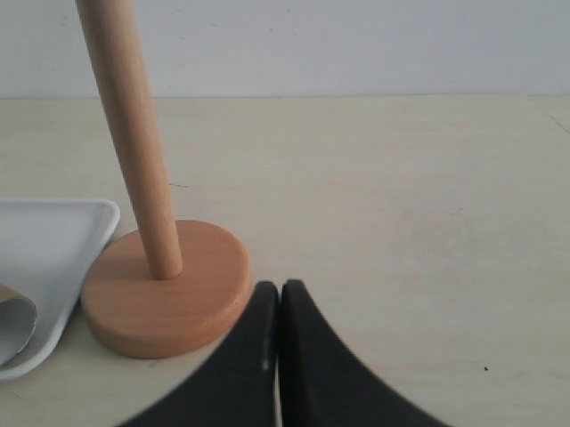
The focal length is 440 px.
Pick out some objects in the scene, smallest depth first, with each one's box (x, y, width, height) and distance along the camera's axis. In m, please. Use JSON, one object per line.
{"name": "brown wooden paper towel holder", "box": [76, 0, 175, 359], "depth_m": 0.319}
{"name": "white tray", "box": [0, 198, 120, 184], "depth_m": 0.387}

